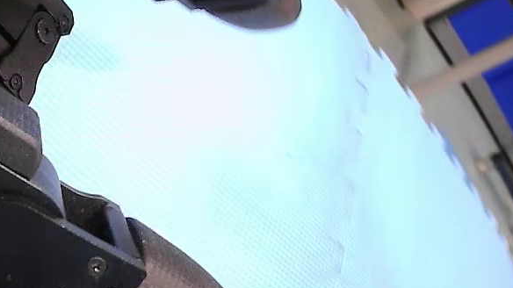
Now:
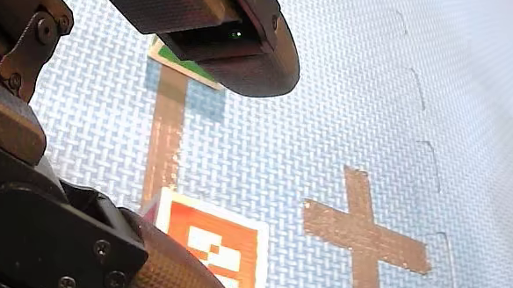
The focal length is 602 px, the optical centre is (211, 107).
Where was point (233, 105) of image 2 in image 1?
out of view
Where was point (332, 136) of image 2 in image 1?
out of view
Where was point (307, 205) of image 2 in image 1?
out of view
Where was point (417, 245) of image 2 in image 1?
out of view
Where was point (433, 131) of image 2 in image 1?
out of view
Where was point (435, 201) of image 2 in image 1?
out of view
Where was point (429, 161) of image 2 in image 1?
out of view
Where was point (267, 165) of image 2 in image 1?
out of view
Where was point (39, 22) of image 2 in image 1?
moved
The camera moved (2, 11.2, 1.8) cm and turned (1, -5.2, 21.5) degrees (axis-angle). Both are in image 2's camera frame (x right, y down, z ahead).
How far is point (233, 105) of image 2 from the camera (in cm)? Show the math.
In image 1: out of view, so can't triangulate
Estimated depth ≈ 23.6 cm
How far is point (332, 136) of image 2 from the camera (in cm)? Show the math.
In image 1: out of view, so can't triangulate
Estimated depth ≈ 25.6 cm
